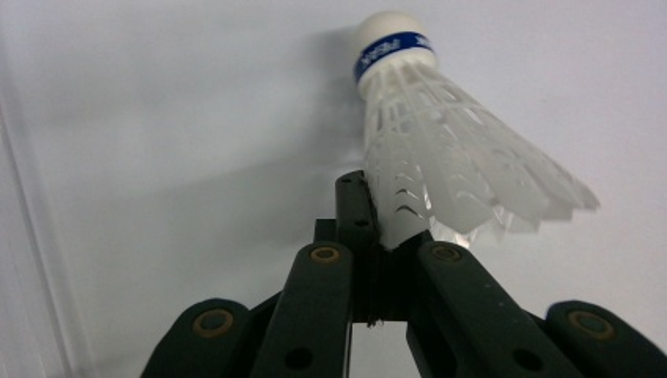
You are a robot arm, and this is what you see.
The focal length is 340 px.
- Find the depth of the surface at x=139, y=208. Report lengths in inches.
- 4.7 inches.
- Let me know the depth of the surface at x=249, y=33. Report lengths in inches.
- 4.9 inches.
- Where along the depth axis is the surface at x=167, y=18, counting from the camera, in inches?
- 4.8 inches.
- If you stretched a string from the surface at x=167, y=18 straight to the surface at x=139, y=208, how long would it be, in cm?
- 6.9 centimeters.
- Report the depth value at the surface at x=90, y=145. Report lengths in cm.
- 11.8 centimeters.
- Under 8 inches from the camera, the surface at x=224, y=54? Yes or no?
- Yes.
